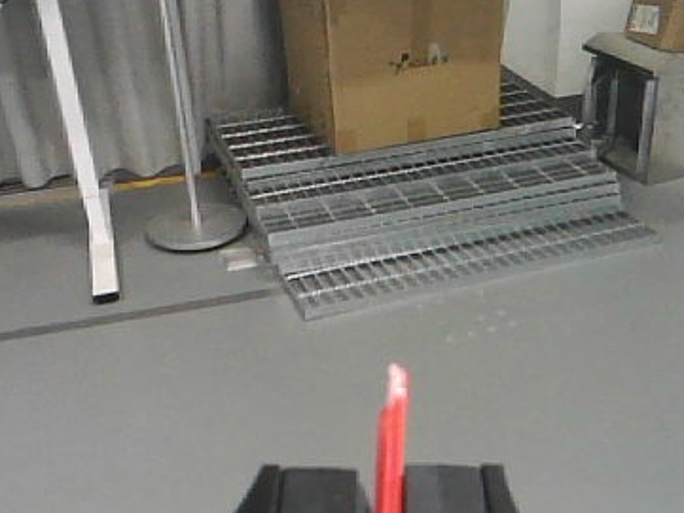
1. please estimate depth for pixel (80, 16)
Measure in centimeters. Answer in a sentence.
Pixel (80, 16) appears at a camera distance of 264.6cm.
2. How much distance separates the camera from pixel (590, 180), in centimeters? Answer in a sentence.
Pixel (590, 180) sits 241.7cm from the camera.
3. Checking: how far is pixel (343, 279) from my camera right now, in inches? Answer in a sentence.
Pixel (343, 279) sits 88.1in from the camera.
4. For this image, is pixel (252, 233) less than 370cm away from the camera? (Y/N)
Y
